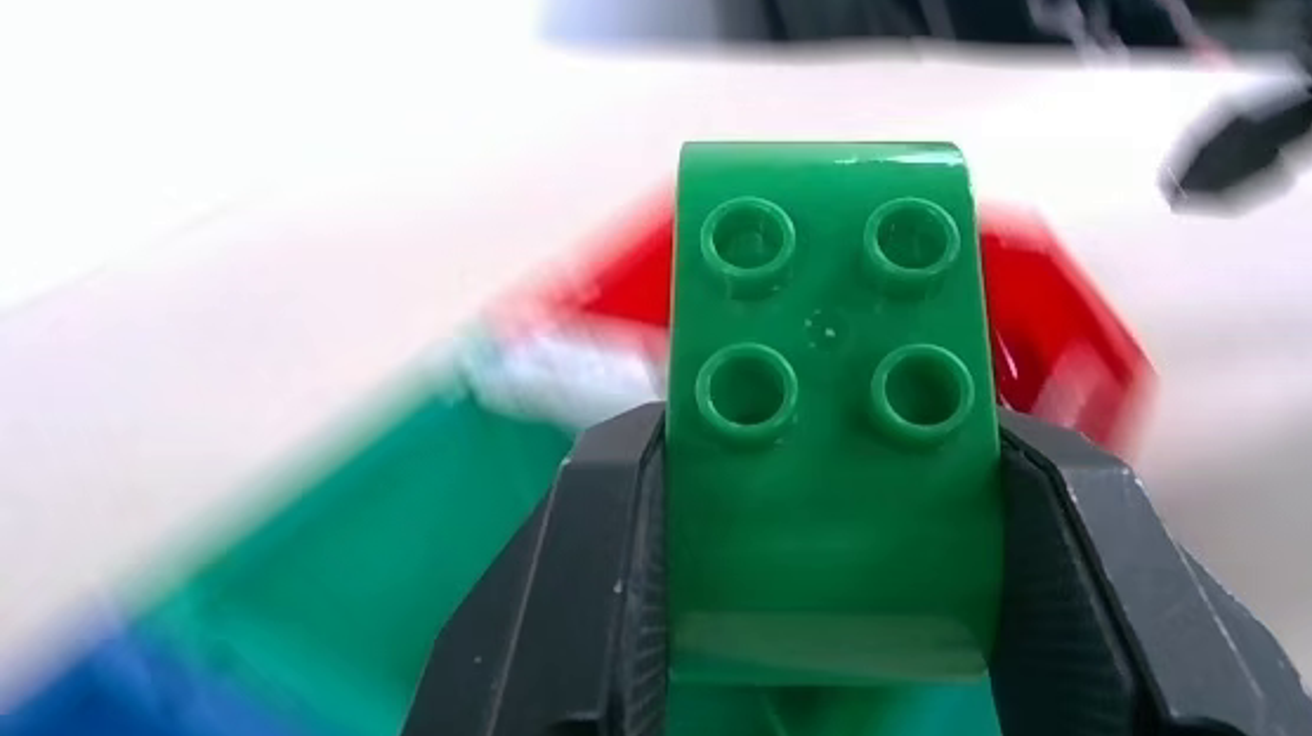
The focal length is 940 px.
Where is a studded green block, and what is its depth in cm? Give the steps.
Location: (831, 411)
Endpoints: (834, 145), (834, 682)
Size in pixels = 682 − 145 = 537 px
Real size ≈ 5.5 cm
Depth = focal length × real size ÷ size in pixels = 940 × 5.5 ÷ 537 = 9.6 cm
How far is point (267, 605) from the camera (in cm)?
20.0
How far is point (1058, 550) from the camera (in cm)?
7.2
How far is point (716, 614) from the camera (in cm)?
8.6
